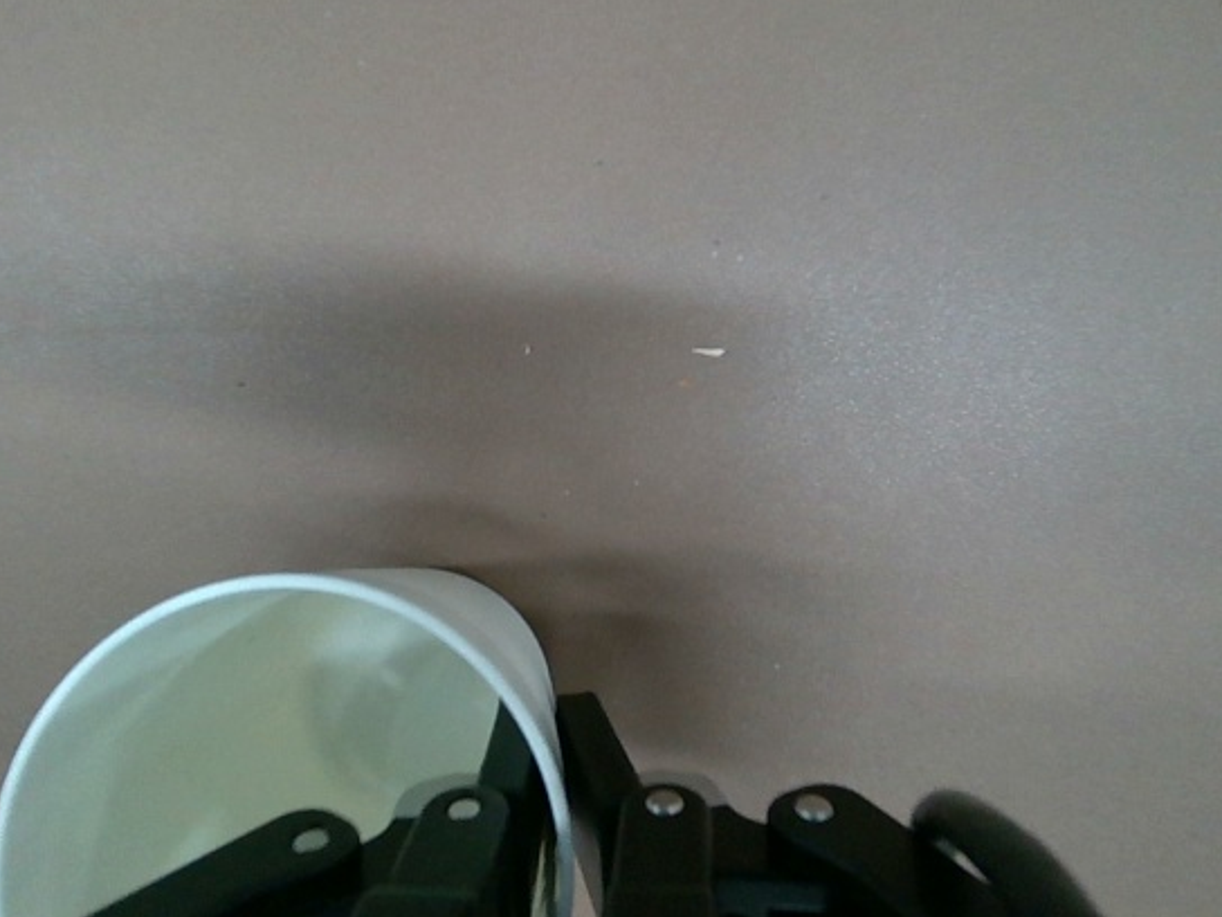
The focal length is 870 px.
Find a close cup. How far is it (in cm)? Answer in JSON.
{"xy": [263, 695], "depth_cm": 17.5}
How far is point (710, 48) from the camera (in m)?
0.181
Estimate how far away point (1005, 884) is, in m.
0.093
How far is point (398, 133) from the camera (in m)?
0.187
